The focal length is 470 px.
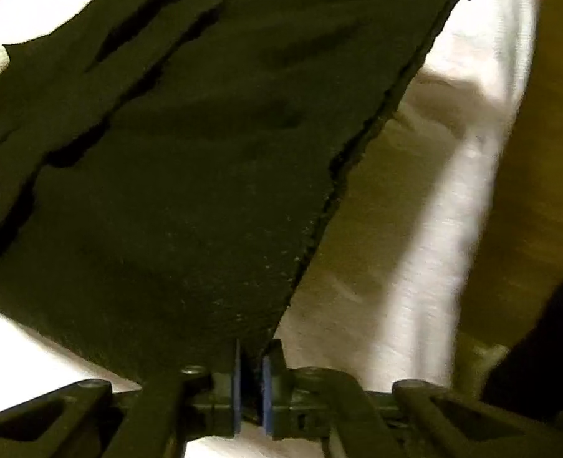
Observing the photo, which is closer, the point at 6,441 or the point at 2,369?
the point at 6,441

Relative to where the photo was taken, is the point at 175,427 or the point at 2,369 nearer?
the point at 175,427

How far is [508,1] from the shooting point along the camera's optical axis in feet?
1.463

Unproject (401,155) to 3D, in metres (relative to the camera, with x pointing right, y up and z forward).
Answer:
(0.095, 0.059, 0.355)

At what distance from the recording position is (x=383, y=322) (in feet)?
0.954

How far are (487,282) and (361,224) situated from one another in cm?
72.4

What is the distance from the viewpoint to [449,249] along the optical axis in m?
0.312

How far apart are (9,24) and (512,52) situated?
2.477 ft

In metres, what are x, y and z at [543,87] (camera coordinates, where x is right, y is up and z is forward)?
(0.761, 0.419, 1.148)

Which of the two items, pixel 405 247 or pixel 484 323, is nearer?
pixel 405 247

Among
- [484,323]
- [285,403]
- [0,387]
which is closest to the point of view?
[285,403]

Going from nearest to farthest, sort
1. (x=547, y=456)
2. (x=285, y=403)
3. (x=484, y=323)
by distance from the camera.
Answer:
1. (x=547, y=456)
2. (x=285, y=403)
3. (x=484, y=323)

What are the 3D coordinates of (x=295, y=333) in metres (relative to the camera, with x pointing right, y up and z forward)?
(0.009, -0.067, 0.294)

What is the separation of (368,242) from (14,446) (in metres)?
0.281

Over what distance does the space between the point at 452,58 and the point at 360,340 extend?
0.938 feet

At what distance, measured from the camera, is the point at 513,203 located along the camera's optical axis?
3.298 ft

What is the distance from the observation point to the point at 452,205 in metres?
0.328

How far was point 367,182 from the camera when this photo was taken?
34.7 centimetres

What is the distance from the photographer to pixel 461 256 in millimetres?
311

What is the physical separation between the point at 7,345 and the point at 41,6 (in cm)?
59.5

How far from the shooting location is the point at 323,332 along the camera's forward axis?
29.3 cm

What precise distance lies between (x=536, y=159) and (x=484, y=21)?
2.497ft

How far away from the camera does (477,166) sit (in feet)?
1.131
